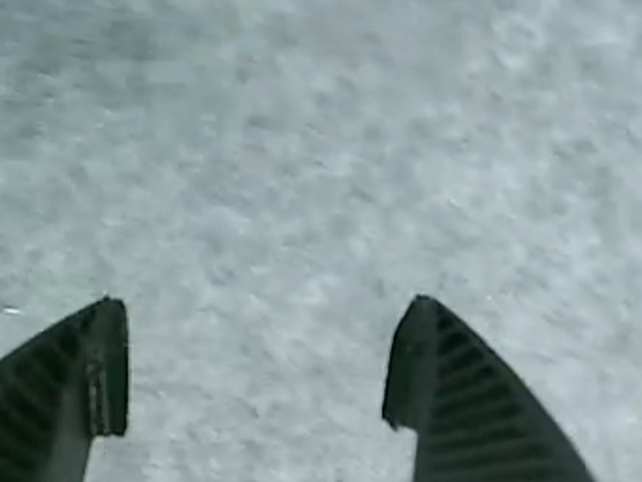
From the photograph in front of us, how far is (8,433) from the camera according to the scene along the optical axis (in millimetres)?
96

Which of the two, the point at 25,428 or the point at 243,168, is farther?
the point at 243,168

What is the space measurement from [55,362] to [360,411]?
0.403ft

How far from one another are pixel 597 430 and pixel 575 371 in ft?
0.074

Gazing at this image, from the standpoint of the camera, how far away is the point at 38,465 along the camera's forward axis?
3.65 inches

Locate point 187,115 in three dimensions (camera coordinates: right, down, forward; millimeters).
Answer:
(-29, -27, 184)

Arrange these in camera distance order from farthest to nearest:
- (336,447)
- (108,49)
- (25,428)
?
(336,447) > (108,49) > (25,428)

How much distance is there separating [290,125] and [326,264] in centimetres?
3.5

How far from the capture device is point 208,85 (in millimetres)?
182

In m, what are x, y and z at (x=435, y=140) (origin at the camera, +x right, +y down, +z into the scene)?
(0.026, -0.023, 0.198)

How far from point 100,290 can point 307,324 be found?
0.165 feet

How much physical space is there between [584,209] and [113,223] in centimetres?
11.2

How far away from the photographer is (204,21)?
177 mm

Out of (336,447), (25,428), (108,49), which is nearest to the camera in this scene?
(25,428)

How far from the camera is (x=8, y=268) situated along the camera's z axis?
189mm

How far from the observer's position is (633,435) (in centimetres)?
24.5

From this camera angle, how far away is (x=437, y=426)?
102 mm

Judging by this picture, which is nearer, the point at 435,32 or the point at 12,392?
the point at 12,392

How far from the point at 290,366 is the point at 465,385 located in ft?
0.350

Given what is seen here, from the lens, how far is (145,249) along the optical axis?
0.637ft

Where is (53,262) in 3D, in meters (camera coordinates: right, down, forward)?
(-0.061, 0.005, 0.191)

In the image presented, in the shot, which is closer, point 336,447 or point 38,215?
point 38,215

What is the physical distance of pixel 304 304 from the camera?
207 mm
